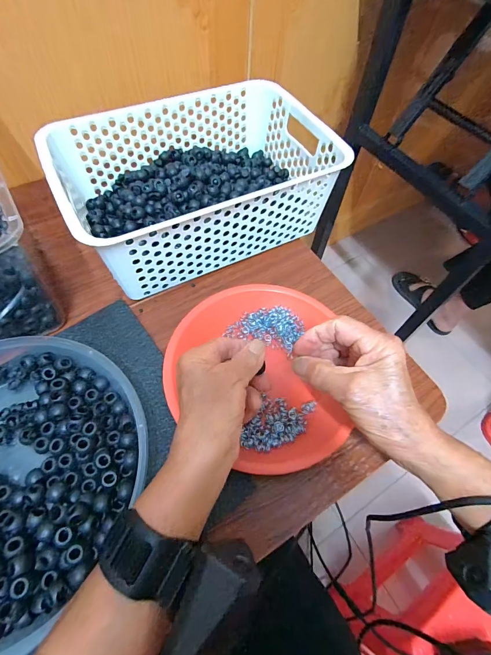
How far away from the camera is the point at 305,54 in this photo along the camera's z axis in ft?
1.863

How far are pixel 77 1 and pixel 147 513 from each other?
55.7 cm

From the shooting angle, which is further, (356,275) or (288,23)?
(356,275)

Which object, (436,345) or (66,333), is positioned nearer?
(66,333)

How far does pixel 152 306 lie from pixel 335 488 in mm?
278

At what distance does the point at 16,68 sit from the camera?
39.5 cm

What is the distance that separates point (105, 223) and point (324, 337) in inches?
12.24

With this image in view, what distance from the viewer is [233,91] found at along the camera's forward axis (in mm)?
435

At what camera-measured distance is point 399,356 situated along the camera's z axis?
0.232m

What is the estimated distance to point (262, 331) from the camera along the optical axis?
14.25 inches

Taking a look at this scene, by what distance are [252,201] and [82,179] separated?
0.240 meters

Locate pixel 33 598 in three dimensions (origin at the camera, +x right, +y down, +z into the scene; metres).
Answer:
(-0.152, 0.194, 0.232)

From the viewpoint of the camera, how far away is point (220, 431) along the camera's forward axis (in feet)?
0.703

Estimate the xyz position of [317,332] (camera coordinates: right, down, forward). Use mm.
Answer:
(59, 4, 268)

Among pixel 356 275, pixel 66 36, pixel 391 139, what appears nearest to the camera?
pixel 66 36

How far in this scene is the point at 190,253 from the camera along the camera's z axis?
35.7 centimetres

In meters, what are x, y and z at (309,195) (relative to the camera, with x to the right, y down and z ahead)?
(0.074, -0.153, 0.374)

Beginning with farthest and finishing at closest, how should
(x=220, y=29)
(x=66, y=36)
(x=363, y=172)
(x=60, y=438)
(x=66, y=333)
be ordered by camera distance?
(x=363, y=172), (x=220, y=29), (x=66, y=36), (x=66, y=333), (x=60, y=438)

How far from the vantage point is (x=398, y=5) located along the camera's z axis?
1.670ft

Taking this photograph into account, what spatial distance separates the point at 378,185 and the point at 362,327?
90.3 centimetres

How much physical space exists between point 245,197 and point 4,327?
0.270 meters

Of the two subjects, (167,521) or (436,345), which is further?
(436,345)

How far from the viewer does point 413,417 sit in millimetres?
222
